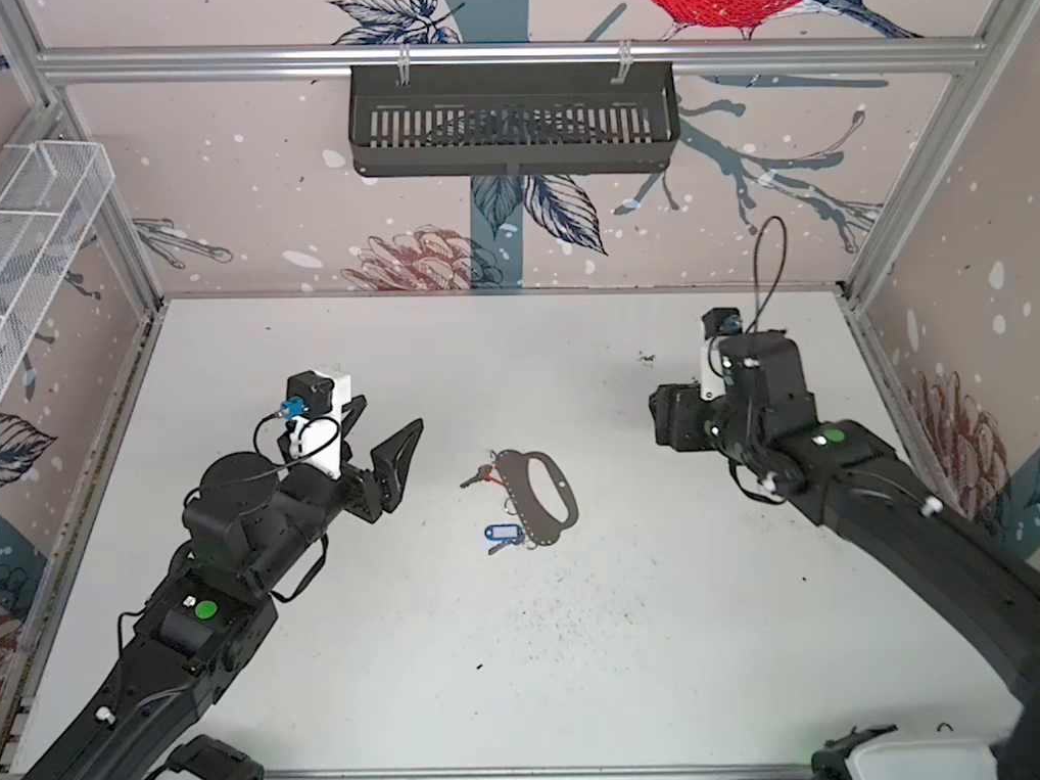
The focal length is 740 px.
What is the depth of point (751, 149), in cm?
110.0
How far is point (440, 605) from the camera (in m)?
0.906
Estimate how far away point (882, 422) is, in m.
1.077
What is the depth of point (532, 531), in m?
0.958
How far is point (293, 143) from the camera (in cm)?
109.2
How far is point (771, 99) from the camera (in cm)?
103.4
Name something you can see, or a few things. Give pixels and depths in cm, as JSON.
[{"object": "black hanging wire basket", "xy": [462, 120], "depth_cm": 110.7}]
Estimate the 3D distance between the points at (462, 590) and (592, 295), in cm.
58.2
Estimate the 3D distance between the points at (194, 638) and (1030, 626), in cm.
54.6
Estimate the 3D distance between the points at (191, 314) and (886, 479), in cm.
106.7
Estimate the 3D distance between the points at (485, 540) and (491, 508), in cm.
4.9
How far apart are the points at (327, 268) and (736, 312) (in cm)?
73.2
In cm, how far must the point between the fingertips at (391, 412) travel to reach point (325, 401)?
12.9
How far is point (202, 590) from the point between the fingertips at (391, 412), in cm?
23.8
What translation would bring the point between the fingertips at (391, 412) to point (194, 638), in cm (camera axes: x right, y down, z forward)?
-12.5, 15.0, -18.8
